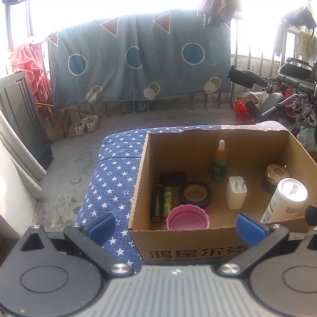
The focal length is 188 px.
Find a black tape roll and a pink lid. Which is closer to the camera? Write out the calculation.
Black tape roll: pixel (195, 192), depth ≈ 41.7 cm
Pink lid: pixel (188, 220), depth ≈ 36.8 cm
Compare the depths: 36.8 < 41.7
Answer: pink lid
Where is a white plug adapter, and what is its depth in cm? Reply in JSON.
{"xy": [236, 192], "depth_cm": 35.7}
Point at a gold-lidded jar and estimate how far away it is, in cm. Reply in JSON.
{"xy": [274, 176], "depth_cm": 39.3}
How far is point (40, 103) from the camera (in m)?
1.53
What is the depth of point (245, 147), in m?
0.40
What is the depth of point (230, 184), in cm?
37.7
